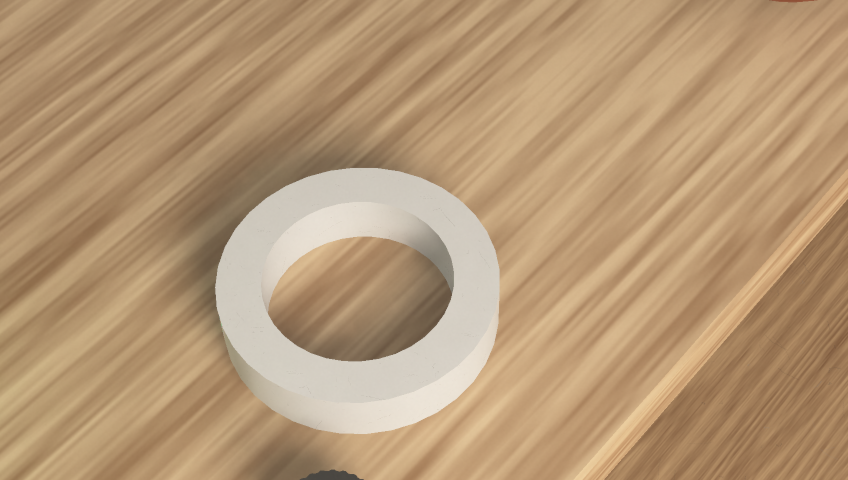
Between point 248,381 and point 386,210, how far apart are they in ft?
0.30

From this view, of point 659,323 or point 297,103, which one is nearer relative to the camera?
point 659,323

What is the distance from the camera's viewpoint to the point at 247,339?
55.2 cm

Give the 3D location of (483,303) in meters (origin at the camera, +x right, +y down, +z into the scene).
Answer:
(0.023, 0.025, 0.559)

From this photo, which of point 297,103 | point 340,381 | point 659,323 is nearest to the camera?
point 340,381

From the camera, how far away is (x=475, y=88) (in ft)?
2.15

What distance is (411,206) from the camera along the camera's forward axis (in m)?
0.59

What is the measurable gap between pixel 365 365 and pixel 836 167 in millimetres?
231

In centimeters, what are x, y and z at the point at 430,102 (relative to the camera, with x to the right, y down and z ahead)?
(0.3, -6.2, 65.2)

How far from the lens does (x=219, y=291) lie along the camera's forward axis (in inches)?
22.24

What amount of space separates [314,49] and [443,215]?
0.13 meters

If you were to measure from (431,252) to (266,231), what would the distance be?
0.07m

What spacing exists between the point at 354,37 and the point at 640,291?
0.19 m

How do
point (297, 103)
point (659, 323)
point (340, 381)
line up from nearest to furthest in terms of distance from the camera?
1. point (340, 381)
2. point (659, 323)
3. point (297, 103)

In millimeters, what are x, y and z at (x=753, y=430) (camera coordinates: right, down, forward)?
(289, 167, 1268)

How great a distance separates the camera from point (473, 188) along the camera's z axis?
2.044 ft

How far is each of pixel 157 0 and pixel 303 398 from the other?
24.8cm

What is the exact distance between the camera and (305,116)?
649mm

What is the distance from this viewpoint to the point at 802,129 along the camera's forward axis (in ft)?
2.10

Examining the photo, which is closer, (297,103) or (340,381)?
(340,381)

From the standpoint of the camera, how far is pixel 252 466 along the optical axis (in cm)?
54.7

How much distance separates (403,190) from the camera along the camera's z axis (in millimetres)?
593

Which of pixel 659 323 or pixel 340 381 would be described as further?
pixel 659 323
